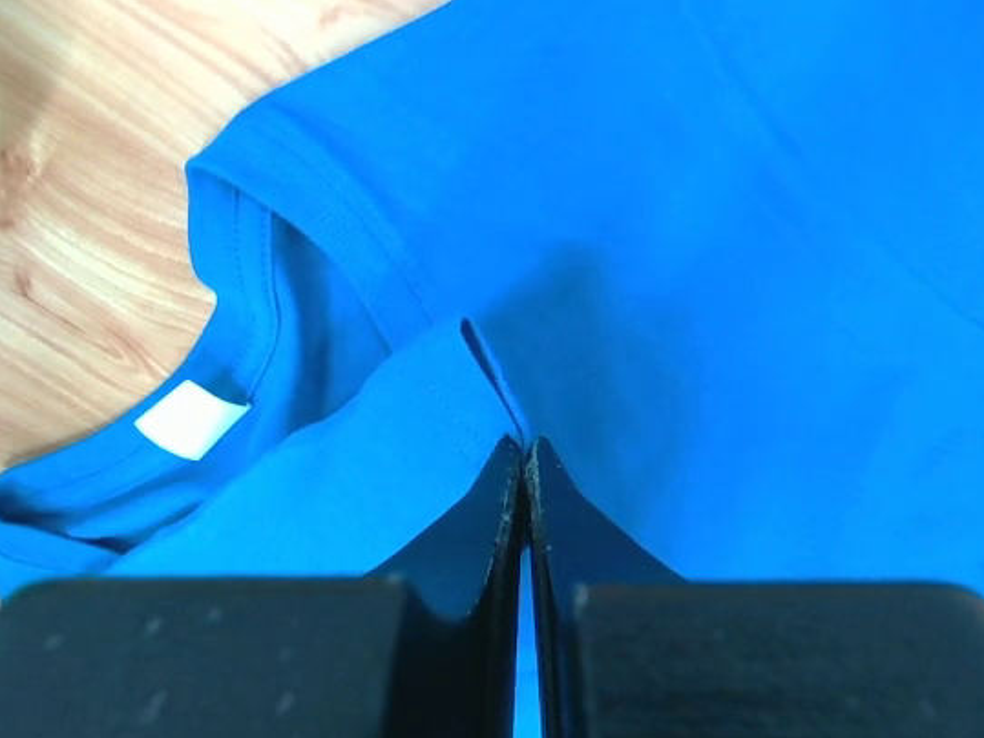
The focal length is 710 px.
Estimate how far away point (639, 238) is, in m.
0.200
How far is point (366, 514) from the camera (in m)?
0.213
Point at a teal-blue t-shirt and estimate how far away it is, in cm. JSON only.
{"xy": [764, 200], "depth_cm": 19.5}
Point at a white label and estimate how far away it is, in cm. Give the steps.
Pixel: (192, 419)
Opposite edges: (169, 393), (216, 440)
Size in the image = sqrt((216 - 169)^2 + (440 - 393)^2) = 66 px
Physical size: about 2.1 cm
Distance = focal length * physical size / size in the image = 710 * 2.1 / 66 = 22.6 cm
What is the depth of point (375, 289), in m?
0.206
